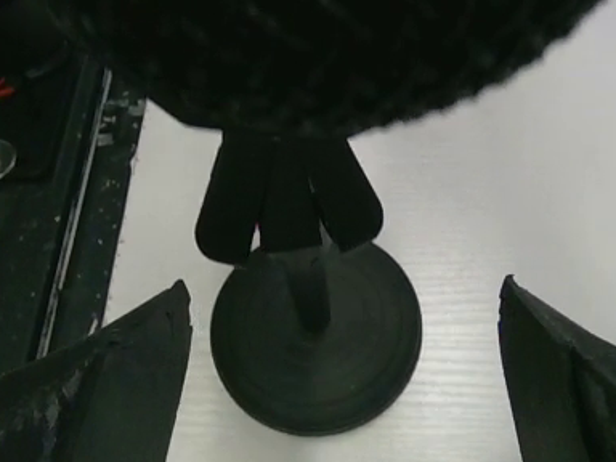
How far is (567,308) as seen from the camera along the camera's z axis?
330 millimetres

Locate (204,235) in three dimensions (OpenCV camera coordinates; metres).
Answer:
(-0.022, 0.001, 0.138)

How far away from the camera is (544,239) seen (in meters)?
0.350

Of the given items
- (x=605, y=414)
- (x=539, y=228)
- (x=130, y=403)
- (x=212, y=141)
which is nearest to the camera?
(x=605, y=414)

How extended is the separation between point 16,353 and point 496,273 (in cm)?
26.1

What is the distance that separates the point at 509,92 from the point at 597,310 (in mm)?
154

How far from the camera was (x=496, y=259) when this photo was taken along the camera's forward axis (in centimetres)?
34.7

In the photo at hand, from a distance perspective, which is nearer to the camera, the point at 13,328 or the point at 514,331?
the point at 514,331

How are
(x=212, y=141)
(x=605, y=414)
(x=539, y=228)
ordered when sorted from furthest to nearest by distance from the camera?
(x=212, y=141) → (x=539, y=228) → (x=605, y=414)

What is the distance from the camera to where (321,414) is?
310 mm

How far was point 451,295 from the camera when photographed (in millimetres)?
339

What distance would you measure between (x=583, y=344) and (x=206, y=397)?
253 millimetres

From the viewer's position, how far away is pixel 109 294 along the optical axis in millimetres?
357

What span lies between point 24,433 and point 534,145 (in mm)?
353

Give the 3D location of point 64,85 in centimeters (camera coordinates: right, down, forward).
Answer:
(-15.6, -9.4, 42.0)

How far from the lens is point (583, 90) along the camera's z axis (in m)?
0.395

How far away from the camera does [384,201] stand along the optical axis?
0.370 metres

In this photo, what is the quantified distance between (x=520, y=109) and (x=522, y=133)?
0.75 inches

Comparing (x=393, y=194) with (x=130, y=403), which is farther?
(x=393, y=194)

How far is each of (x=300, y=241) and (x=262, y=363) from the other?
193mm

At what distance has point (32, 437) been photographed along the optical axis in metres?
0.084

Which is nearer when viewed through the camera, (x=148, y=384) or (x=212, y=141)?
(x=148, y=384)

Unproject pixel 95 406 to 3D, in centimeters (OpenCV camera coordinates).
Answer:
(-3.3, 2.7, 10.1)
